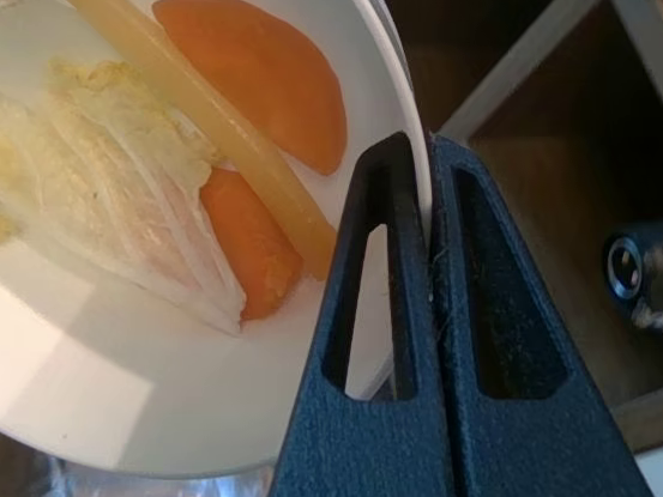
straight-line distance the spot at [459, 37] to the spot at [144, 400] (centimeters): 53.9
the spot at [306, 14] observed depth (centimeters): 13.7
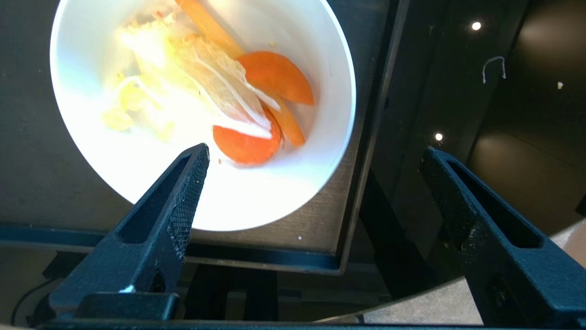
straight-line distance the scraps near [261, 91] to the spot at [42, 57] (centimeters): 10.9
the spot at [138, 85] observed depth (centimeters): 14.6
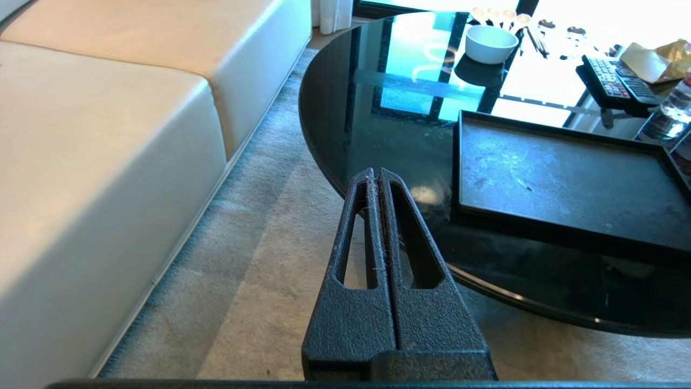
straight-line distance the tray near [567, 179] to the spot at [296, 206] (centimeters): 72.0
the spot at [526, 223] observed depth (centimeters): 48.7
